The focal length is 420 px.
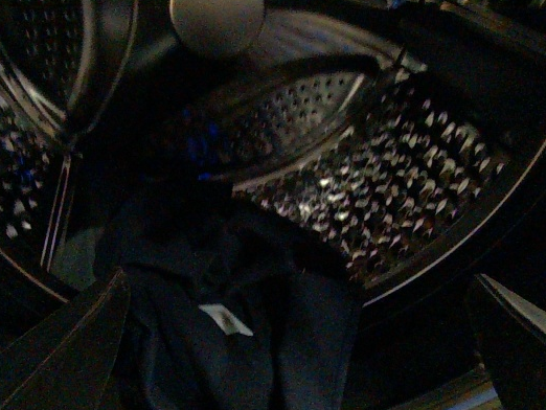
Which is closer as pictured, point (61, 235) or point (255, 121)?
point (61, 235)

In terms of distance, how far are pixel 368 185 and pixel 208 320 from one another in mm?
349

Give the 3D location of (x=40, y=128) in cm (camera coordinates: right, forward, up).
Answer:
(-26.9, 46.8, 8.9)

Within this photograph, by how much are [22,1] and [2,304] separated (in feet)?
1.127

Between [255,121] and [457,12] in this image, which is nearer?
[457,12]

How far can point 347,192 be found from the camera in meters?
0.561

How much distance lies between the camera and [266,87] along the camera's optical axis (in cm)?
55.6

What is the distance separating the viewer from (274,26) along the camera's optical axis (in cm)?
50.8

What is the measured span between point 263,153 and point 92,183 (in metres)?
0.239

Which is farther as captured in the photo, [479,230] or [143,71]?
[143,71]

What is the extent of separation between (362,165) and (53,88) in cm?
39.5

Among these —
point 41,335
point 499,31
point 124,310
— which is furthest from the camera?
point 499,31

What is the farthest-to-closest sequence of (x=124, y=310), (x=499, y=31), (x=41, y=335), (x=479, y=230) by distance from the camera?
1. (x=499, y=31)
2. (x=479, y=230)
3. (x=124, y=310)
4. (x=41, y=335)

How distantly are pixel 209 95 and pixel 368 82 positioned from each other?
0.226 metres

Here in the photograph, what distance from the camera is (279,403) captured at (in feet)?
0.745

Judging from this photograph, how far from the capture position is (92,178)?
1.638 ft

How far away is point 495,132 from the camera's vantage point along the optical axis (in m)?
0.415

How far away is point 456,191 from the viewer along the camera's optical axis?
45.3cm

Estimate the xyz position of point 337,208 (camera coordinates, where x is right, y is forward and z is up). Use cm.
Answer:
(8.5, 55.7, -0.5)

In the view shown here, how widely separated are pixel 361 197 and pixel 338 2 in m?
0.241

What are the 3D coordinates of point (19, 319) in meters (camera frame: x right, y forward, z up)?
(-0.132, 0.209, -0.059)

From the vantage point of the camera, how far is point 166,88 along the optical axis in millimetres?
503

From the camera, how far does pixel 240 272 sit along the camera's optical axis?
0.314m
